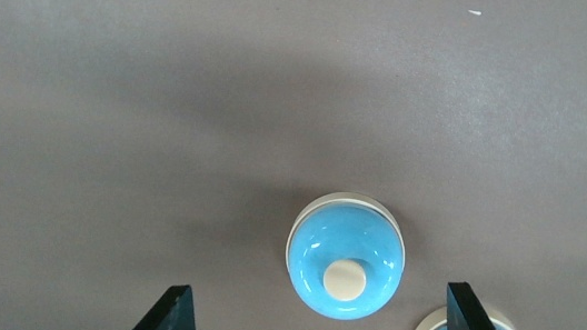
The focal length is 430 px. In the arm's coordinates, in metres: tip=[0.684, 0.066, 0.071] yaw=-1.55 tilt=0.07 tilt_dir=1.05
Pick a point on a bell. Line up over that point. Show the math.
Bell: at (346, 253)
Spot straight below the gripper: (328, 258)
Offset right in the picture ≈ 0.008 m
Offset up in the picture ≈ 0.003 m
Picture right, in the arm's axes = (cos(yaw), sin(yaw)) = (cos(-1.55), sin(-1.55)) = (0.021, -1.000)
Picture up, in the arm's axes = (-sin(yaw), cos(yaw)) = (1.000, 0.021)
Move = offset right · picture right + offset up · picture up = 0.008 · (0.021, -1.000) + 0.003 · (1.000, 0.021) = (0.003, -0.008) m
Goal = tip + move = (0.684, 0.066) + (0.003, -0.008) = (0.687, 0.058) m
Length of the move = √(0.003² + (-0.008)²) = 0.009 m
Lined up to begin with (within 0.02 m)? 0.009 < 0.02, so yes
